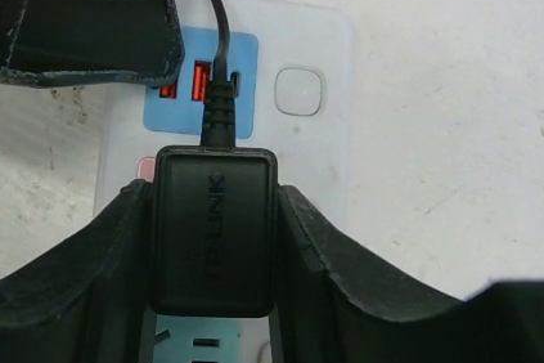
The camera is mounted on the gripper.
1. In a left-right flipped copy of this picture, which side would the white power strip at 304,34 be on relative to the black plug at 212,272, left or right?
Left.
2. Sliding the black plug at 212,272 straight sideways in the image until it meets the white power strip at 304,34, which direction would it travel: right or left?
Right.
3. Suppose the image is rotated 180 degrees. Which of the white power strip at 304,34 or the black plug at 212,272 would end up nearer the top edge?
The black plug.
